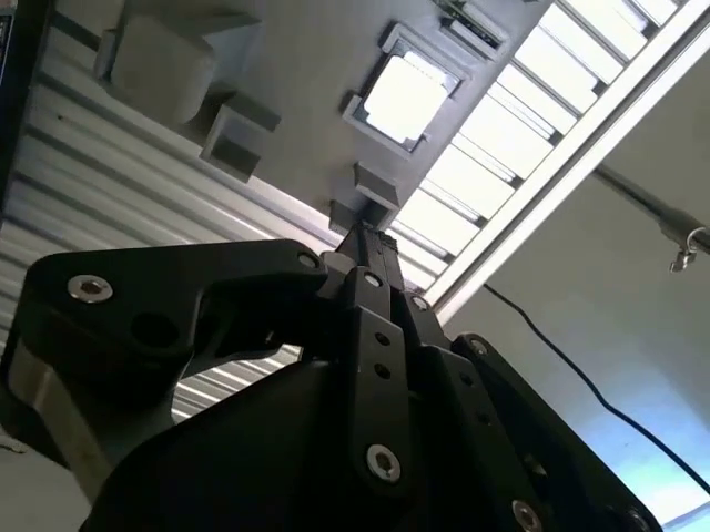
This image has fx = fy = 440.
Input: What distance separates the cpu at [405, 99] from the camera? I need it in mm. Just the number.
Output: 275
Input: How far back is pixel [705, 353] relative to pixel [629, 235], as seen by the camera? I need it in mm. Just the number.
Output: 263
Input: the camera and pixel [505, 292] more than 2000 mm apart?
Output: no
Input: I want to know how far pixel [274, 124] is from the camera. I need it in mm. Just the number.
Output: 279
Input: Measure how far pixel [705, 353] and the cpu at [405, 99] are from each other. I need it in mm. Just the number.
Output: 1802
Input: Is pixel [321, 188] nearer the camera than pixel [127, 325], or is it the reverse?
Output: pixel [127, 325]
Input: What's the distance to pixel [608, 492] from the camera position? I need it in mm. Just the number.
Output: 79
